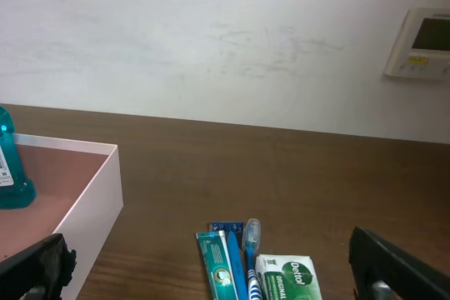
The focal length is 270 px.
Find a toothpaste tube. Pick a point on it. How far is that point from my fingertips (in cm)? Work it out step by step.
Where the fingertips would meet: at (197, 248), depth: about 9.5 cm
Toothpaste tube: at (212, 240), depth: about 30.5 cm
Ahead = object depth - fingertip depth = 30.5 - 9.5 = 21.0 cm
Right of the fingertips: about 1.7 cm
Down from the fingertips: about 6.8 cm
Straight-line distance = sqrt(ahead^2 + right^2 + down^2) = sqrt(21.0^2 + 1.7^2 + 6.8^2) = 22.1 cm
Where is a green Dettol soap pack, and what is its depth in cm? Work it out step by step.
Location: (286, 271)
Edge pixels: (258, 277), (316, 277)
Size in the image = 316 - 258 = 58 px
Real size: about 5.2 cm
Distance = focal length * real size / size in the image = 270 * 5.2 / 58 = 24.2 cm
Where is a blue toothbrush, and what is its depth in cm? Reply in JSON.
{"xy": [252, 229], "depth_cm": 30.6}
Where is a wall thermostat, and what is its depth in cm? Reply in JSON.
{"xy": [428, 54], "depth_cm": 53.4}
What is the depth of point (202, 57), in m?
0.570
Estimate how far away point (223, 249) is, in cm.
28.9
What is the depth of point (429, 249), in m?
0.331
